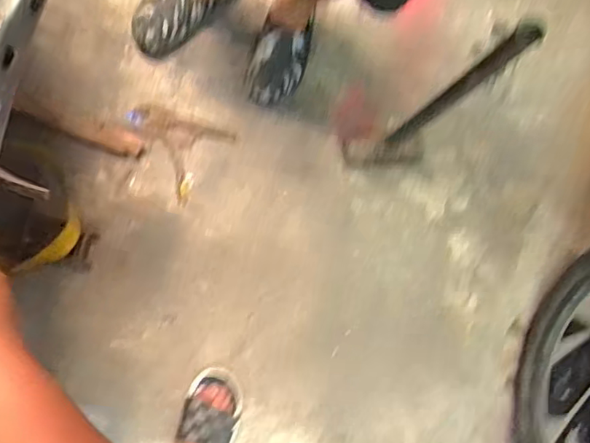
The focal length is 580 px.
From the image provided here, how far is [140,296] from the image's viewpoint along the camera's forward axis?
3.845 feet

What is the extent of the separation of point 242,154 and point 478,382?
697 millimetres

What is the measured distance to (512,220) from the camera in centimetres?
126.5

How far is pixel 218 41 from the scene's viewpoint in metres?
1.222

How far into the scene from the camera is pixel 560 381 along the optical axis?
1.142 metres

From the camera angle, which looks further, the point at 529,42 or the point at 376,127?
the point at 376,127

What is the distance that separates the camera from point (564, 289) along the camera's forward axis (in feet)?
3.904

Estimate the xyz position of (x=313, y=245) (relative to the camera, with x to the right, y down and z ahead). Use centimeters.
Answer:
(3.9, 5.0, 121.1)

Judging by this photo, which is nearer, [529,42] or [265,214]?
[529,42]

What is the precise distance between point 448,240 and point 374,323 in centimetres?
24.2

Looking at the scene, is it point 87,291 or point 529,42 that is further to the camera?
point 87,291

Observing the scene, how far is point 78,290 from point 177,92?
44.5 centimetres

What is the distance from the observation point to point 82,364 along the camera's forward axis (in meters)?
1.138

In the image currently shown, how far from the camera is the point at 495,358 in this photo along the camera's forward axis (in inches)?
49.09

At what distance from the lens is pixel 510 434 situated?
1.218m

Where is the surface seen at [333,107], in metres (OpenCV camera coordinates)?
(0.081, -0.240, 1.219)

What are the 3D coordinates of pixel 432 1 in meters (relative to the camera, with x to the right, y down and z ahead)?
(0.292, -0.469, 1.234)

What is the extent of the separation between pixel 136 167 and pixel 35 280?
28.7 cm

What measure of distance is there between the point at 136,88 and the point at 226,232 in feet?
1.131

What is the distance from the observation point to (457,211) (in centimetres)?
129.8

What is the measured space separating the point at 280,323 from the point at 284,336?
2.9 centimetres
